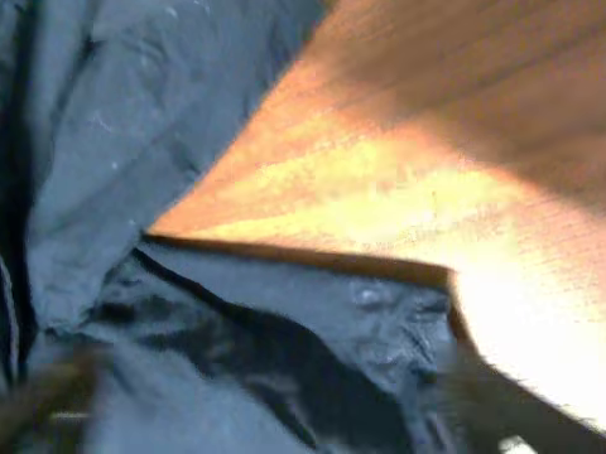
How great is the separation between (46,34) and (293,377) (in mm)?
252

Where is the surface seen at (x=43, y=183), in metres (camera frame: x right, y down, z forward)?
(-0.175, -0.029, 0.263)

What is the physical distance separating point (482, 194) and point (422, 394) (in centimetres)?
8.6

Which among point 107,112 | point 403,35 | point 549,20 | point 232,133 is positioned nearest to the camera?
point 549,20

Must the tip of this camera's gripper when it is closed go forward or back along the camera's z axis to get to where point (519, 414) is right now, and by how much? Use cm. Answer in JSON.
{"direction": "back", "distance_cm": 2.2}

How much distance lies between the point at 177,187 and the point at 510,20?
0.17 meters

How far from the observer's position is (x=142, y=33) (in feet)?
0.71

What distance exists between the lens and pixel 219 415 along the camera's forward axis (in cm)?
21.6

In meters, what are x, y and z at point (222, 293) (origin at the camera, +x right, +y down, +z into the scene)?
(-0.043, 0.035, 0.216)

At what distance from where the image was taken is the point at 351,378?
0.19 meters

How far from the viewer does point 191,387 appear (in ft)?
0.73

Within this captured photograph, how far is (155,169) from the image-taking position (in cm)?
22.4

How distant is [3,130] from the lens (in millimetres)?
256

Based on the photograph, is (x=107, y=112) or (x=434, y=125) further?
(x=107, y=112)

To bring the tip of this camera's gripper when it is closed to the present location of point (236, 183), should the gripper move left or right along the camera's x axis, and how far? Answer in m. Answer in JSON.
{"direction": "left", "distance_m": 0.027}

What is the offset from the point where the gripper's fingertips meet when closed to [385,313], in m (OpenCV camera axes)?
(0.043, 0.003, 0.088)

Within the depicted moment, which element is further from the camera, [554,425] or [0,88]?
[0,88]

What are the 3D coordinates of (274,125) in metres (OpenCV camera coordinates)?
(-0.014, -0.049, 0.197)

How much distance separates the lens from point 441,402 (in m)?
0.17

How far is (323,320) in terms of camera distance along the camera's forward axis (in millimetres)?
194

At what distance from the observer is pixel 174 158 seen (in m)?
0.22

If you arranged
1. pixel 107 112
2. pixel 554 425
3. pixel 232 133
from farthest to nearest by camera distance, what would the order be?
pixel 107 112
pixel 232 133
pixel 554 425

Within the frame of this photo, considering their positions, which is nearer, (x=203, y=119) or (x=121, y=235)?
(x=203, y=119)

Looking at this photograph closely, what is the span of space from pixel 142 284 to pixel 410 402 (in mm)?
158

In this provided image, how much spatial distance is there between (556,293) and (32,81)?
0.31 metres

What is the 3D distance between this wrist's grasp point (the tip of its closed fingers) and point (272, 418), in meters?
0.12

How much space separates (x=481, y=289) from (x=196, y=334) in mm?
144
